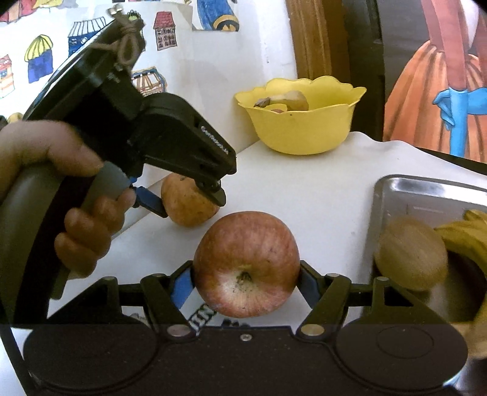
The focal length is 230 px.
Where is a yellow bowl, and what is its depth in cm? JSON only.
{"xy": [318, 129], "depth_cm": 29.3}
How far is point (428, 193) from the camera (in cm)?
22.3
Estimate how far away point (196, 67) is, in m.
0.297
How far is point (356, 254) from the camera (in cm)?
18.8
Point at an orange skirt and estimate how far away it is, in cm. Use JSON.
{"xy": [413, 121], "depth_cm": 50.8}
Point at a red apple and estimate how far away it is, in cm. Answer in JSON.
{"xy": [246, 263], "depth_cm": 11.0}
